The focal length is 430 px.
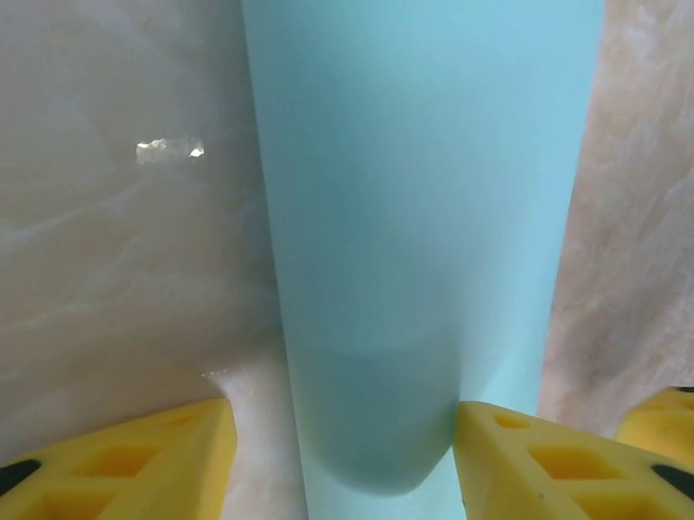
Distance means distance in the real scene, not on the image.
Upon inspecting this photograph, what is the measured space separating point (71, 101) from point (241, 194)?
0.03m

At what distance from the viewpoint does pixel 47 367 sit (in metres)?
0.07

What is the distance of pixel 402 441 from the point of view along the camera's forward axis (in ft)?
0.32

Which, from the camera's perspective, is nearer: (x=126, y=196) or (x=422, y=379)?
(x=126, y=196)

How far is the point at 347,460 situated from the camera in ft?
0.33

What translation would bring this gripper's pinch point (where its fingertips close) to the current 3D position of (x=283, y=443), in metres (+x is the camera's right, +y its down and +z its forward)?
(-0.015, 0.010, 0.011)

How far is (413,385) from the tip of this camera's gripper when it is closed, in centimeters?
1.7

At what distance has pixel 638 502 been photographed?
0.06m

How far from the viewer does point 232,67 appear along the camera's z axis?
7.4 centimetres

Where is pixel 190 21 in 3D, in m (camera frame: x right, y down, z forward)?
(-0.024, -0.039, 0.068)

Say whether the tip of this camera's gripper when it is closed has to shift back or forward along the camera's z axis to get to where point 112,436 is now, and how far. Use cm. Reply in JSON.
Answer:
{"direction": "back", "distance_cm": 2.2}

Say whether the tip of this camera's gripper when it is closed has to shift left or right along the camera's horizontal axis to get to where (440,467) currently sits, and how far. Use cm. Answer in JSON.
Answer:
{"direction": "right", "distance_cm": 2.4}

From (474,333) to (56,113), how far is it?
9.8 centimetres

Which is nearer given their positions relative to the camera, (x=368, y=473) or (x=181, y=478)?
(x=181, y=478)

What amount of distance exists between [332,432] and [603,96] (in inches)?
5.32

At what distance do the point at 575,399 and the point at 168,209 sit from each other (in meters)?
0.20

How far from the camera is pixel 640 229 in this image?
182mm

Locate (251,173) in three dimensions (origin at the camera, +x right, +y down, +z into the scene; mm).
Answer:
(-17, -17, 81)

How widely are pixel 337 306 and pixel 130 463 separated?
46mm

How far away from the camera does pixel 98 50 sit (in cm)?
6.3

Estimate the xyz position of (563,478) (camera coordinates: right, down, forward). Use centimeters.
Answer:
(3.8, 3.6, 7.1)

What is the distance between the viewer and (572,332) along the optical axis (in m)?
0.17

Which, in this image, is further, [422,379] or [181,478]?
[422,379]

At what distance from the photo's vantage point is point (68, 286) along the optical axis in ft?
0.23
